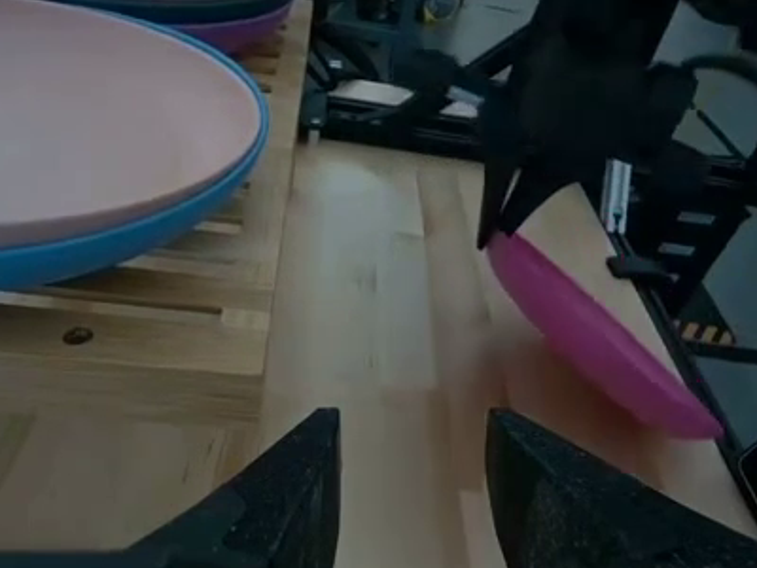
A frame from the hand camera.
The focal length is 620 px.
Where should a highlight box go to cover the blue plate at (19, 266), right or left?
Left
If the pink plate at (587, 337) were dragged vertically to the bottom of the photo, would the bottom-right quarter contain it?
Yes
